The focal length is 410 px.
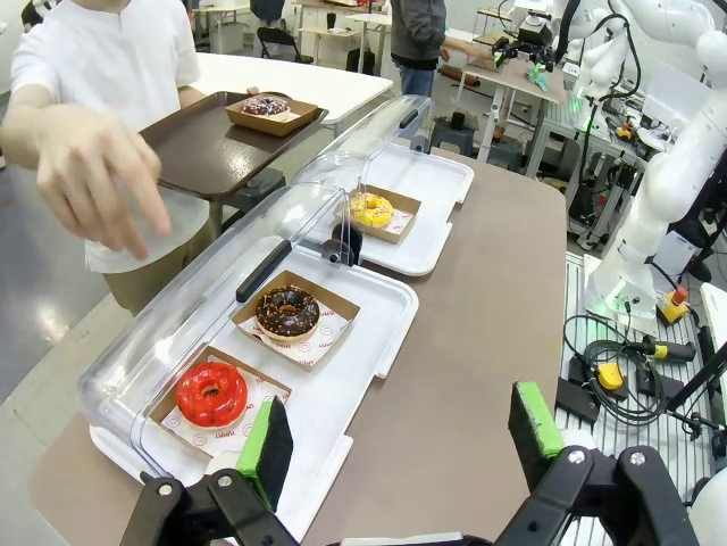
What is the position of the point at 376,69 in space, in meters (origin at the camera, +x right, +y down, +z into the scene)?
(0.129, -1.933, 3.491)

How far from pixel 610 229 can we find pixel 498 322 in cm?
223.2

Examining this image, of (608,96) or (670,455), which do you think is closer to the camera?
(670,455)

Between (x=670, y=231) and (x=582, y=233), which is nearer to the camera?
(x=670, y=231)

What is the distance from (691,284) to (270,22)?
158.97 inches

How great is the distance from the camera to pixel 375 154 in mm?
637

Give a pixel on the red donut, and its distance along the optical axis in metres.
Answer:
(210,394), 0.468 metres

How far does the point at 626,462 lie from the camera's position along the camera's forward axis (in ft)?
0.266

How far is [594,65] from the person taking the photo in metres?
1.767

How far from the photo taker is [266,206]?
515 millimetres

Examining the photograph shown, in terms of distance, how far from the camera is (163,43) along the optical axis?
545 millimetres

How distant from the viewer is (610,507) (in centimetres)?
8.2

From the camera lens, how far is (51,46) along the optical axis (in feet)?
1.245

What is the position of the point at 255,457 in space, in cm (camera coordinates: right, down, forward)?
(-2.9, 4.8, 10.2)

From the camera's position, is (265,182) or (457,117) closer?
(265,182)

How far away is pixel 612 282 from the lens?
0.888 m

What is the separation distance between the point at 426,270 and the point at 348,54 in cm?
343.8

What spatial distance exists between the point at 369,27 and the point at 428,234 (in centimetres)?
318.8
